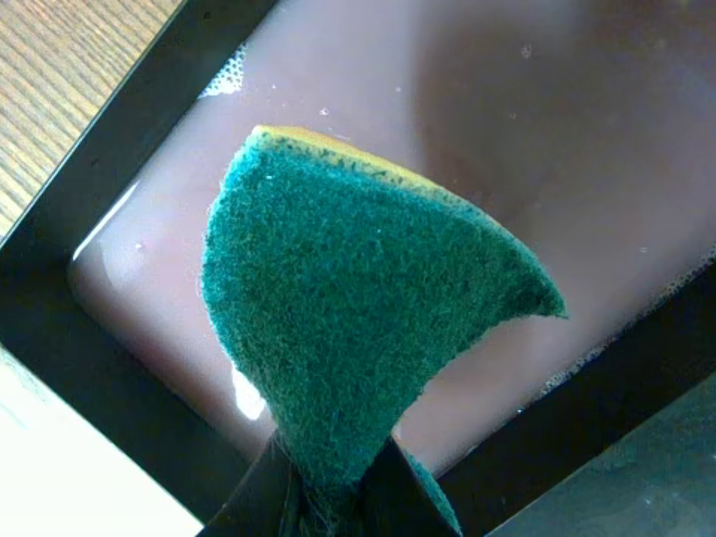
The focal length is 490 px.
Along the viewing direction, how far away is the green sponge seen at (357, 299)? Answer in cm. Answer in JSON.
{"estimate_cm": 6.5}
Compared with the maroon rectangular tray seen at (551, 164), is the surface at (418, 225) closer to the camera? Answer in JSON.
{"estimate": true}
Along the viewing direction, how far away is the surface at (354, 498)? Answer in cm. Answer in JSON.
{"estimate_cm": 7.6}
Compare the surface at (394, 284) with the surface at (670, 446): which one is closer to the camera? Answer in JSON.
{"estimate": "surface at (394, 284)"}
Compute the norm of the vector from the maroon rectangular tray seen at (551, 164) to the green sponge seen at (357, 299). Answer in cm. Answer in JSON.
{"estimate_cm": 13.8}
how far away is the surface at (418, 225) from the surface at (394, 284)
Answer in cm. Answer in JSON.
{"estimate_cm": 0.8}
